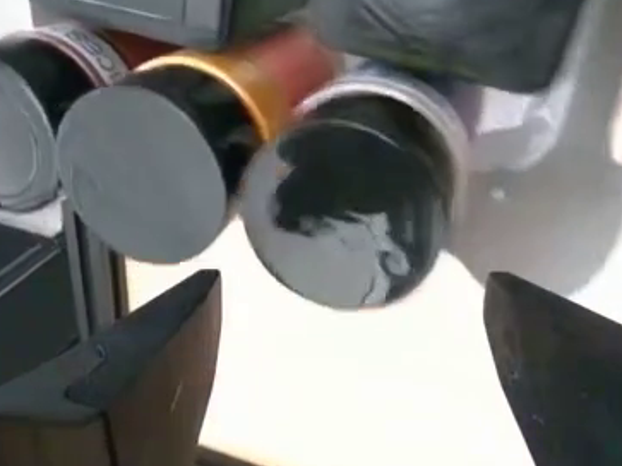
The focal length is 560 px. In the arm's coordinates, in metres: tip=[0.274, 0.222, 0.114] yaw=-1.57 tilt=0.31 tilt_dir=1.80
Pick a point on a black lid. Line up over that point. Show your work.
Black lid: at (346, 197)
Spot straight below the gripper: (361, 298)
Offset right in the image ~ -0.004 m
Offset up in the image ~ 0.021 m
Image right, in the arm's axes = (cos(yaw), sin(yaw)) = (cos(-1.57), sin(-1.57)) = (0.001, -1.000)
Image up, in the arm's axes = (-sin(yaw), cos(yaw)) = (1.000, 0.001)
Move = offset right * image right + offset up * image up = -0.004 * (0.001, -1.000) + 0.021 * (1.000, 0.001) = (0.021, 0.004) m
Target = tip + move = (0.274, 0.222) + (0.021, 0.004) = (0.295, 0.226) m
Distance to move = sqrt(0.021**2 + 0.004**2) = 0.021 m
Lined up before the move (within 0.02 m)? 0.021 >= 0.02, so no
